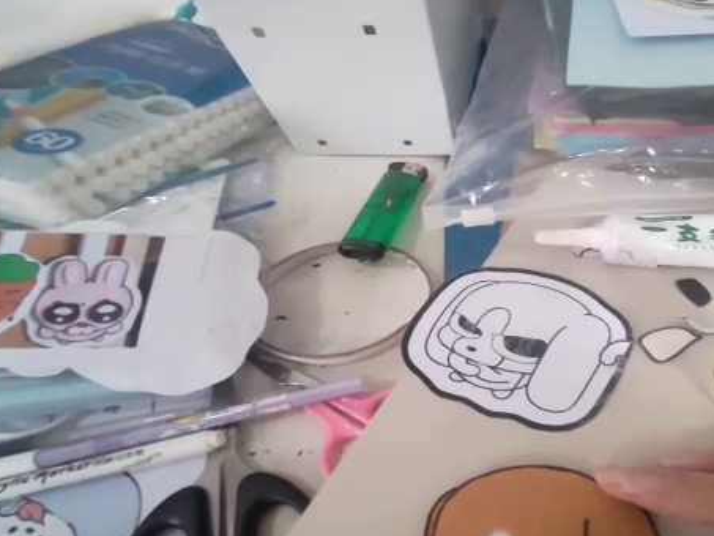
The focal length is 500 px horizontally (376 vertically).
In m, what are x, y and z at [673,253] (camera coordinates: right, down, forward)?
(0.116, -0.008, 0.165)

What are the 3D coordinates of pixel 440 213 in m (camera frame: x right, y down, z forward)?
(0.030, -0.027, 0.183)

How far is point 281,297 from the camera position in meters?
0.246

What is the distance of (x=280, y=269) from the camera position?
0.256 meters

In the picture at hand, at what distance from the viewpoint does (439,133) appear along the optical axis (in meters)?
0.278

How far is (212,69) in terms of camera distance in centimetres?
30.6

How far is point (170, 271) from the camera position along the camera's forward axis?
0.217 metres

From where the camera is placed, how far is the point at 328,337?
0.736ft

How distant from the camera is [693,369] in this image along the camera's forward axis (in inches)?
5.87

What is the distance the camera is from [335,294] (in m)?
0.240

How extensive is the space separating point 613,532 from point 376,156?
256mm

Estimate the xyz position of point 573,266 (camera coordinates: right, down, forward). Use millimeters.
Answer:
(87, -1, 190)

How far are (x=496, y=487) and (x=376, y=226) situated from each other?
156mm

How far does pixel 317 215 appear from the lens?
276 millimetres
